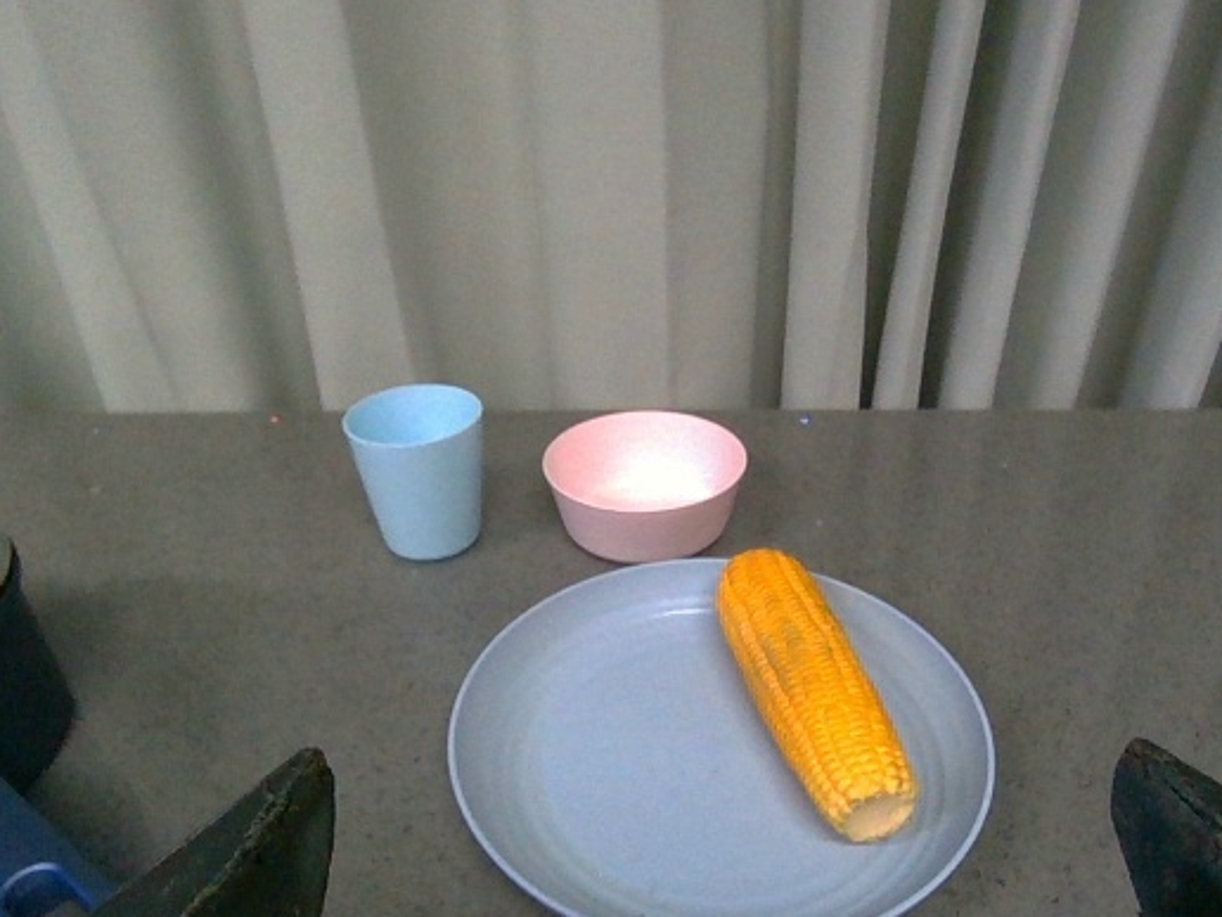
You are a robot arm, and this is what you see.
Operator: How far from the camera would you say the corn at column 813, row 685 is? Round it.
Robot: about 39 centimeters
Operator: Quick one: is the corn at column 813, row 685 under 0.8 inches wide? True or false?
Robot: false
